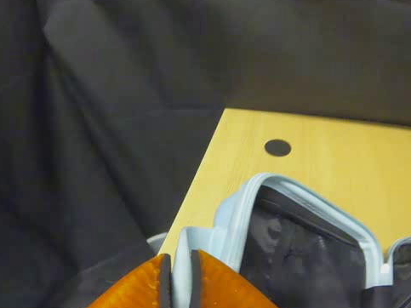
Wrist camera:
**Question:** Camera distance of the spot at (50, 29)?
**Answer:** 46.0 cm

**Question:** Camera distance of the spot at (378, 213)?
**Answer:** 37.5 cm

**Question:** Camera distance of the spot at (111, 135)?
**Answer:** 68.1 cm

